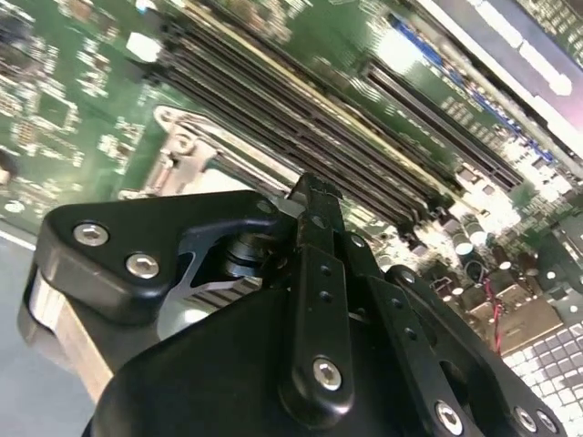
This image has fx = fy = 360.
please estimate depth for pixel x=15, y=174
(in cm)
18.9 cm

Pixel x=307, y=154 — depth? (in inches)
6.6 in

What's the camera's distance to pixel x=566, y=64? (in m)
0.075 m

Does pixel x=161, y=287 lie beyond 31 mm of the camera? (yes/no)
yes

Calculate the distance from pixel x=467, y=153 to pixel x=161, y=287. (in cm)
13.6 cm

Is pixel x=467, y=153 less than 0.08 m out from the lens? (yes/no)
no

